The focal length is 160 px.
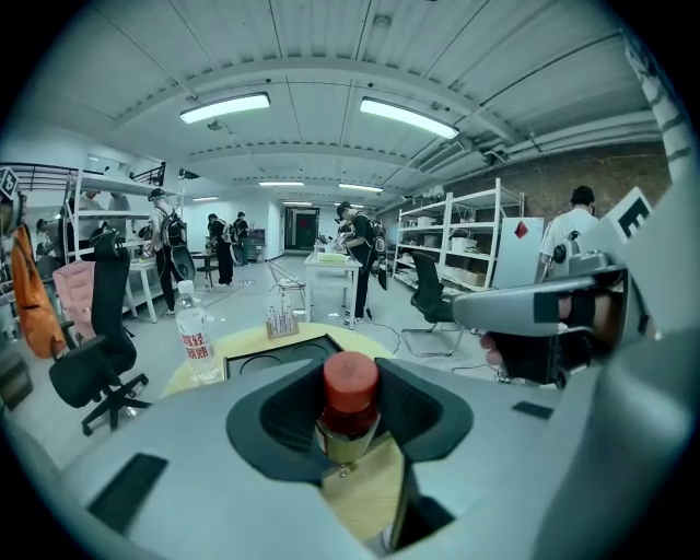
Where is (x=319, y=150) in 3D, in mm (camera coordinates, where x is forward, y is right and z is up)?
(2696, -566, 2518)

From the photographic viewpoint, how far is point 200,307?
26.6 cm

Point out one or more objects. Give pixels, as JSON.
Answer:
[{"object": "water bottle", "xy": [195, 335]}, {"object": "upright red-capped small glass bottle", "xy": [351, 399]}, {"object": "little red diamond sign", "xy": [521, 230]}, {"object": "white cabinet", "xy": [514, 263]}]

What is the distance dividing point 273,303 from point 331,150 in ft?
11.253

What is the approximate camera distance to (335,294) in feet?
9.716

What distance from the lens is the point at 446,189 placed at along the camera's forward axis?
3168 mm

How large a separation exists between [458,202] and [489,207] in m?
0.547

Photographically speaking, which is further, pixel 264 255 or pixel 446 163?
pixel 264 255

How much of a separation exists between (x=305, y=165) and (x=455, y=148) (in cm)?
329.8

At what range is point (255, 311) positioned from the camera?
2.099 meters

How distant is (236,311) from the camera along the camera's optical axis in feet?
6.637

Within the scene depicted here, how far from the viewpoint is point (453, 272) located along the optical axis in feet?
7.576

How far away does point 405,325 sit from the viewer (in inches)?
82.17

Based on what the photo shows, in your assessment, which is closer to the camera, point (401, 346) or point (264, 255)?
point (401, 346)

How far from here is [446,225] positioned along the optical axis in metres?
2.456

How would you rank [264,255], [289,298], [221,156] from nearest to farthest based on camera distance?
[289,298], [221,156], [264,255]

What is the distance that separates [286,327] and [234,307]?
7.139 feet

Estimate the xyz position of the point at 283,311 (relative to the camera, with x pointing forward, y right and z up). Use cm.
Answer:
(49.7, -20.7, -9.9)
